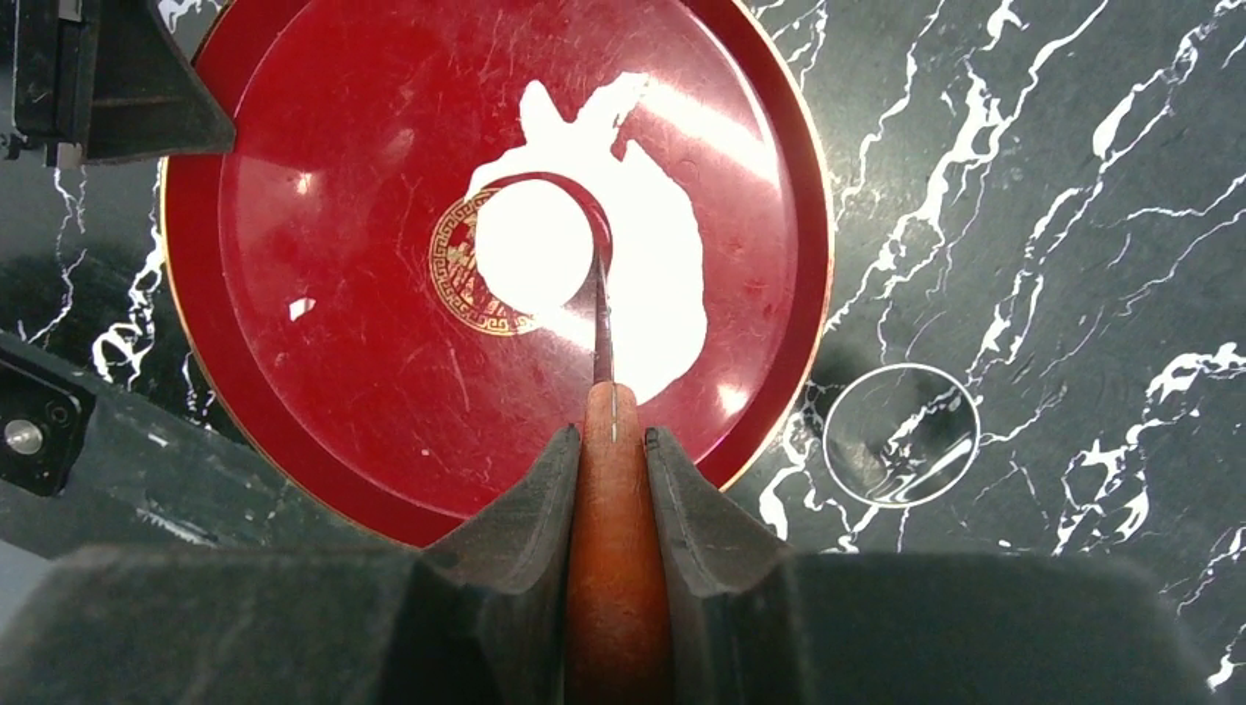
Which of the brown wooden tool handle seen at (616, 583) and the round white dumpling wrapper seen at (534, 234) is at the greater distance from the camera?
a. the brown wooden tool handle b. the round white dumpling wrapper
b. the round white dumpling wrapper
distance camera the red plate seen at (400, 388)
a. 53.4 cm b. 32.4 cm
b. 32.4 cm
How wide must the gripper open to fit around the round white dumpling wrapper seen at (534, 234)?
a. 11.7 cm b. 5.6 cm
b. 5.6 cm
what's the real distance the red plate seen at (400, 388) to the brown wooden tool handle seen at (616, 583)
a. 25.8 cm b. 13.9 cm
a. 25.8 cm
